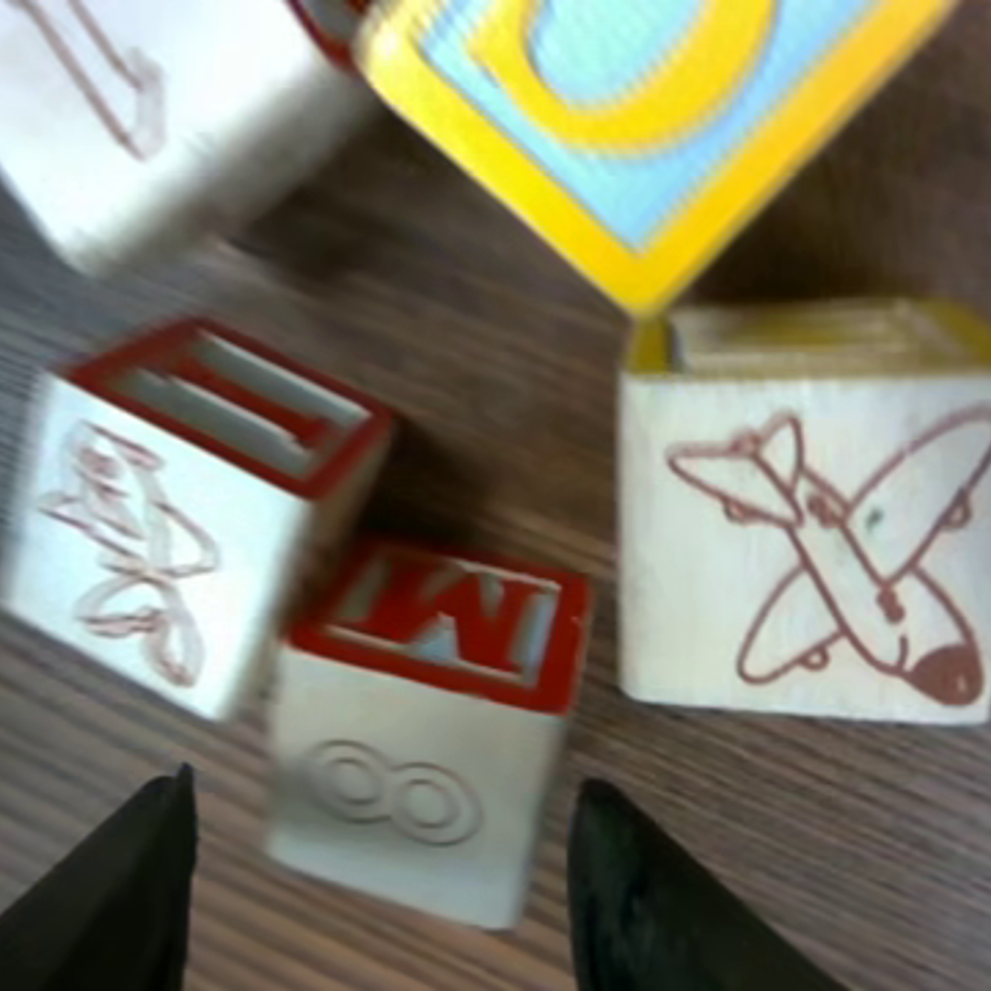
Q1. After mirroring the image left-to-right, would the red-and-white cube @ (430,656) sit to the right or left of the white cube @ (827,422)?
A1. right

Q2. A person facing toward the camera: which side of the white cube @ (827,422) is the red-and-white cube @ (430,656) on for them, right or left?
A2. right

